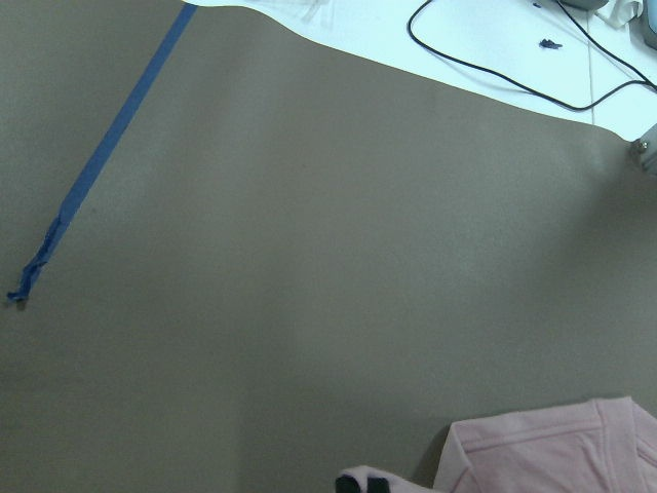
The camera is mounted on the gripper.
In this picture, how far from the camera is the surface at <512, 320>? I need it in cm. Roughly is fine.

Roughly 29 cm.

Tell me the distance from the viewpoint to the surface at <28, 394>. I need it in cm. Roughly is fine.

Roughly 23 cm.

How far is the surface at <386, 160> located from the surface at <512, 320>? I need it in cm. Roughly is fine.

Roughly 13 cm.

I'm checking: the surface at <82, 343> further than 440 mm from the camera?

No.

